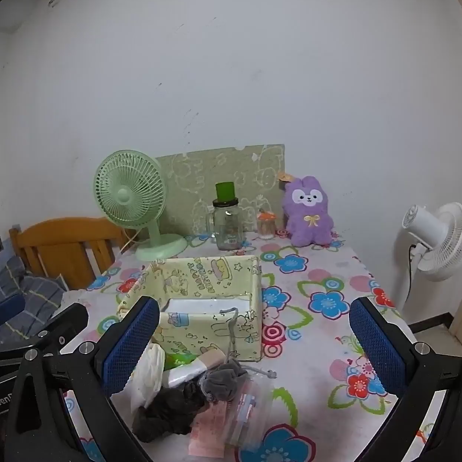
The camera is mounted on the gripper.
Given that the wooden headboard near column 60, row 237 won't move, must the purple plush bunny go left or right to reach it?
=> left
The wooden headboard near column 60, row 237 is the target. Which way does the green lid have to move in the image to reach it, right or left?
=> left
Is the purple plush bunny too wide to be grasped by fingers that can open only to 11 inches?
=> no
Is the yellow cartoon-print box near column 192, row 286 supposed to come closer to the camera or go farther from the camera to get to the purple plush bunny?
=> farther
From what you can see on screen, is the yellow cartoon-print box near column 192, row 286 up or down from the green lid?
=> down
